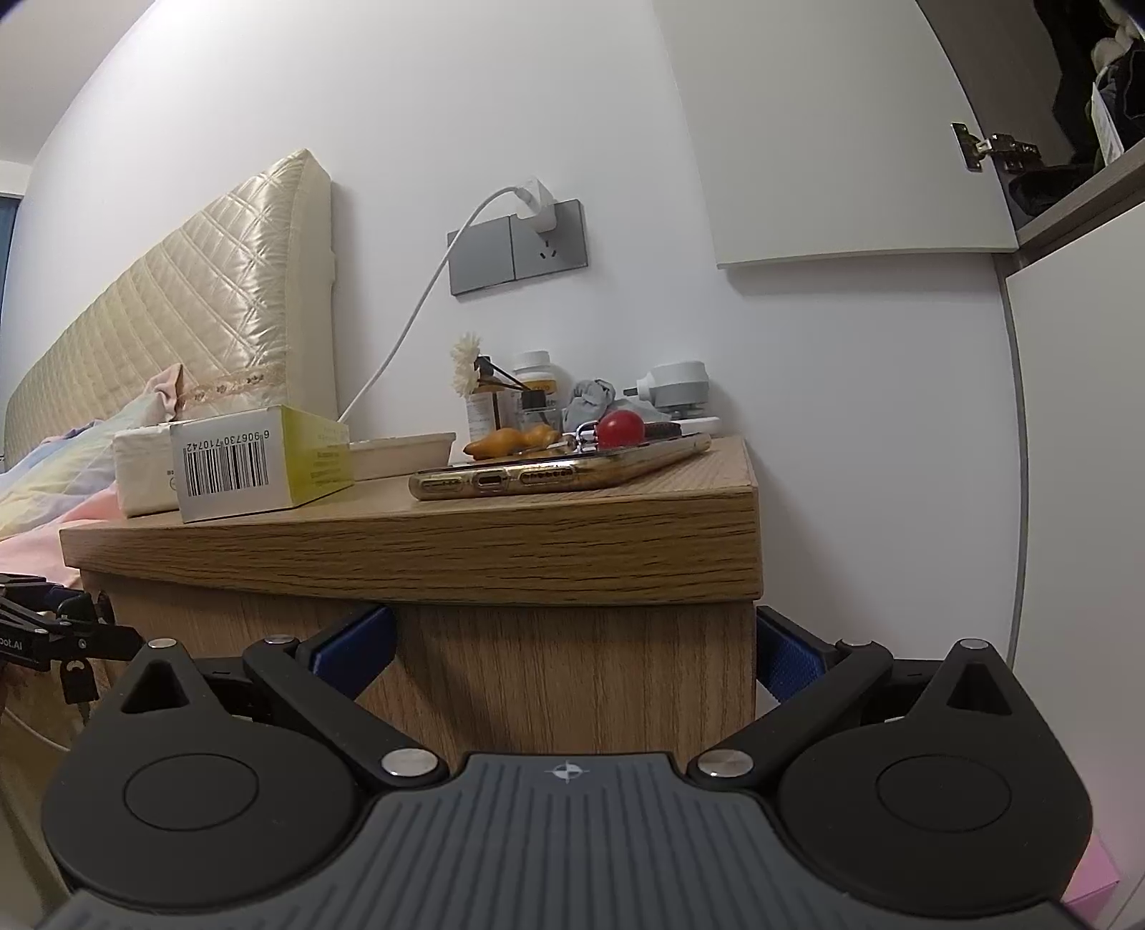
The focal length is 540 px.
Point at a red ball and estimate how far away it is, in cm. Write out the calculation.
Location: (622, 428)
Endpoints: (595, 431), (644, 425)
Size in the image = √((644 − 595)² + (431 − 425)²) = 49 px
Real size ≈ 3.4 cm
Depth = focal length × real size / size in the image = 540 × 3.4 / 49 = 37.5 cm
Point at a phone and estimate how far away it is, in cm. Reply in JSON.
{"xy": [606, 466], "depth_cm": 14.0}
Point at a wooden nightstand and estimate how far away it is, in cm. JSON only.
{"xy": [590, 621], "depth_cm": 13.0}
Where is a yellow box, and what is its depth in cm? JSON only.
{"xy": [260, 460], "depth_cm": 18.1}
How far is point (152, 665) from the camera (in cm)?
6.8
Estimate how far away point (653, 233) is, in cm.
54.4
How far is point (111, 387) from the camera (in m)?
0.704
